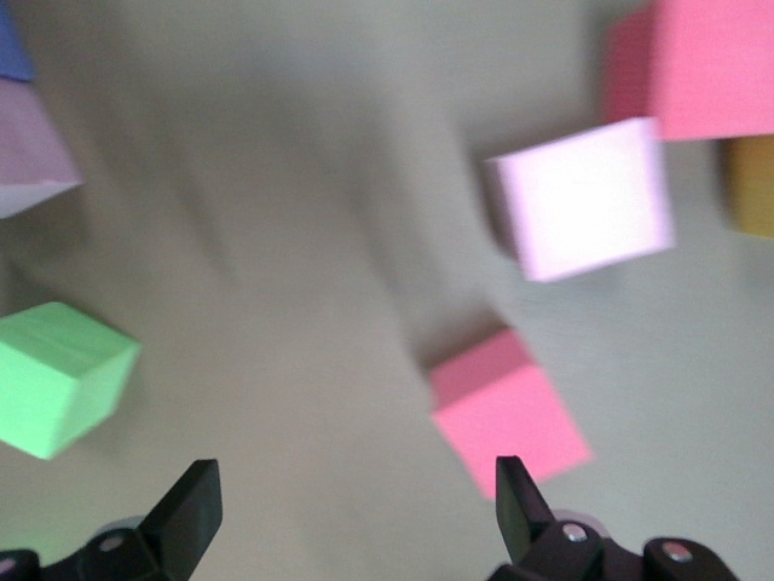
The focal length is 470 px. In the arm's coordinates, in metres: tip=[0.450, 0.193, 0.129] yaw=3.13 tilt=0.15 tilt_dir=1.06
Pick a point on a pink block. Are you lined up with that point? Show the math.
Pink block: pixel (498, 406)
Going straight down, the gripper lands at: (385, 336)
Gap right in the image ≈ 0.061 m
Gap up in the image ≈ -0.017 m
Image right, in the arm's axes = (cos(yaw), sin(yaw)) = (cos(3.13), sin(3.13)) = (-1.000, 0.012)
Image up, in the arm's axes = (-sin(yaw), cos(yaw)) = (-0.012, -1.000)
Move = gap right · image right + gap up · image up = 0.061 · (-1.000, 0.012) + (-0.017) · (-0.012, -1.000) = (-0.061, 0.018) m
New position = tip + move = (0.450, 0.193) + (-0.061, 0.018) = (0.389, 0.211) m
Length of the move = √((-0.061)² + 0.018²) = 0.064 m
Lined up (within 0.02 m)? 0.064 ≥ 0.02, so no
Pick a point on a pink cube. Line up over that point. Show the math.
Pink cube: pixel (689, 65)
Going straight down, the gripper lands at: (385, 336)
Gap right in the image ≈ 0.133 m
Gap up in the image ≈ 0.141 m
Image right, in the arm's axes = (cos(yaw), sin(yaw)) = (cos(3.13), sin(3.13)) = (-1.000, 0.012)
Image up, in the arm's axes = (-sin(yaw), cos(yaw)) = (-0.012, -1.000)
Move = gap right · image right + gap up · image up = 0.133 · (-1.000, 0.012) + 0.141 · (-0.012, -1.000) = (-0.135, -0.139) m
New position = tip + move = (0.450, 0.193) + (-0.135, -0.139) = (0.315, 0.054) m
Length of the move = √((-0.135)² + (-0.139)²) = 0.194 m
Lined up before moving (within 0.02 m)? 0.194 ≥ 0.02, so no
